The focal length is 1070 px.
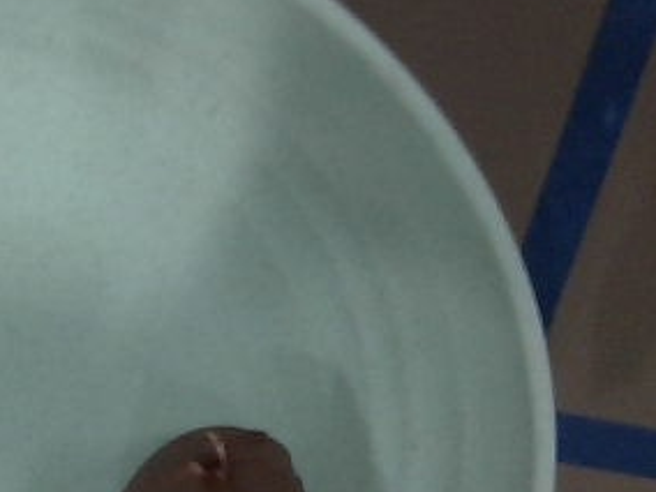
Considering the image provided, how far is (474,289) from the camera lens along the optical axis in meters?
0.16

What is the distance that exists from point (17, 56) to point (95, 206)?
0.084 feet

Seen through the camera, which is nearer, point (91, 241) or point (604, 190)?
point (91, 241)

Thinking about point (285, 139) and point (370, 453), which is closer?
point (285, 139)

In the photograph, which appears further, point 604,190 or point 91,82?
point 604,190

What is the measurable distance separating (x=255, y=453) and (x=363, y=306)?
0.095 ft

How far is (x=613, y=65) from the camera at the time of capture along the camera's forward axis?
0.18 metres

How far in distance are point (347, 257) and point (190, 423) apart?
3.9cm

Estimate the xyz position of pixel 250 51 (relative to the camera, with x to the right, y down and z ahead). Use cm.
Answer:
(-1.1, -2.7, 14.7)

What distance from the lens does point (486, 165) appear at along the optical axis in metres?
0.18

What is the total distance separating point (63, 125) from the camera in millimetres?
156

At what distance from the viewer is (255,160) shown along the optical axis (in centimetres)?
16.2

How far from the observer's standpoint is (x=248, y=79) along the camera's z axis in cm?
15.2

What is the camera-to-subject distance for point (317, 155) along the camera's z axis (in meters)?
0.16

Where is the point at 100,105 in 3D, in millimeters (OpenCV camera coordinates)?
(-34, -21, 156)

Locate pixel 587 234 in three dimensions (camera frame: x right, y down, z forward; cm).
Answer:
(4.3, -0.2, 18.6)

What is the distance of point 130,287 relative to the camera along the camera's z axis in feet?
0.55

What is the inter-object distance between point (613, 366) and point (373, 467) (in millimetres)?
47

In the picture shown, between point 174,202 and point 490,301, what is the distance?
0.05 m

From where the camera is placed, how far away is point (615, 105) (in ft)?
0.59
